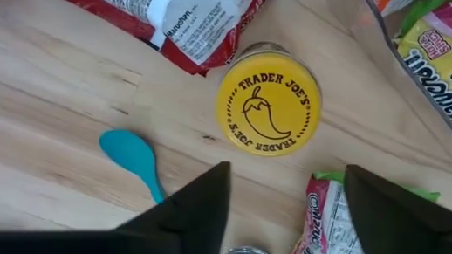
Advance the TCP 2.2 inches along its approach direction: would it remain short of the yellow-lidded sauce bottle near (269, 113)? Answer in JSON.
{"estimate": false}

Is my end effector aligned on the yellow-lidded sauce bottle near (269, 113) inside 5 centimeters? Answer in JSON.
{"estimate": true}

